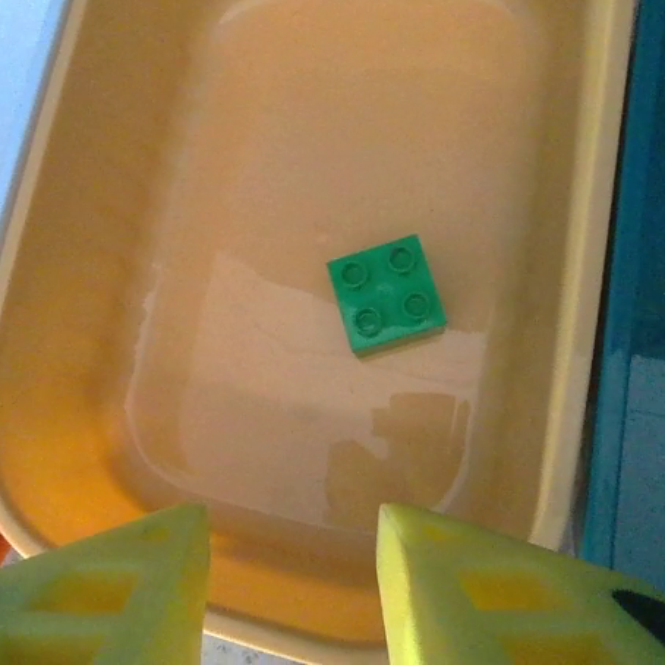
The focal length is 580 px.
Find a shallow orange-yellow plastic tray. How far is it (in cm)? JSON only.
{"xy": [18, 343], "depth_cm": 17.9}
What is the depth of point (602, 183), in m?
0.139
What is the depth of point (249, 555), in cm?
17.7
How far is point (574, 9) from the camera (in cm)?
17.7
